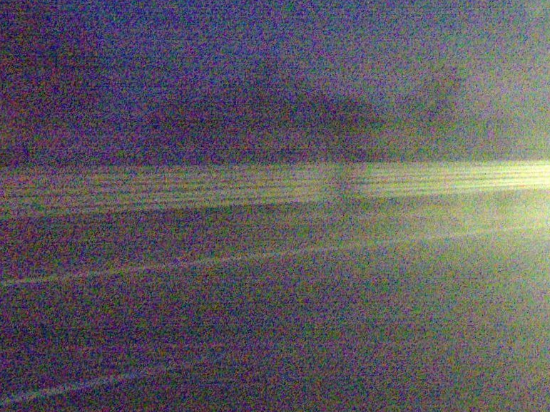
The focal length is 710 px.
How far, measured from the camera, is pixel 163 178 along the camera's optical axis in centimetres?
1253

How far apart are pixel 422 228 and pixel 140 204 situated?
476cm

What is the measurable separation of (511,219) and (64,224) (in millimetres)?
8106

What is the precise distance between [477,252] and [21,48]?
51.7 meters

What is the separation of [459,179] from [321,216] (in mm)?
4004

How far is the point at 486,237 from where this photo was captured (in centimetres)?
1099

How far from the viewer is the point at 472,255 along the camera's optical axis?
9.34 metres

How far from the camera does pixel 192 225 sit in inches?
502

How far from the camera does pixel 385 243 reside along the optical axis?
10597 mm

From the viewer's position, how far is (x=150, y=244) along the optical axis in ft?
38.6

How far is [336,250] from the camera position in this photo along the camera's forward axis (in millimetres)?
9948

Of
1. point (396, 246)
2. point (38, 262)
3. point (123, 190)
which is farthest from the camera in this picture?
point (123, 190)

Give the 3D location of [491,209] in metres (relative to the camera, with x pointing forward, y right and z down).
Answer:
(16.27, 5.11, 0.13)

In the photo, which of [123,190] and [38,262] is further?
[123,190]

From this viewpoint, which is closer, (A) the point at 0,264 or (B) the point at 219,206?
(A) the point at 0,264

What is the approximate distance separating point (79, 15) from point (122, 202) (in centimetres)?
4980

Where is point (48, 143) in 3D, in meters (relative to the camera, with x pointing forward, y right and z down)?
(14.68, -4.30, -1.20)

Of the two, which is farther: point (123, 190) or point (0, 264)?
point (123, 190)

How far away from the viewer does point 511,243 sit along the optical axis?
10.4 meters

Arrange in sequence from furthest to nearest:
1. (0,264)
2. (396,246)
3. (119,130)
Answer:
(119,130) > (0,264) > (396,246)

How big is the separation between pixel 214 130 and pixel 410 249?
8.63 metres

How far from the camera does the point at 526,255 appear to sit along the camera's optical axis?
30.6ft

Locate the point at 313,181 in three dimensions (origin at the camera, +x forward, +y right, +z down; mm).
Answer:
(14077, 779, -469)
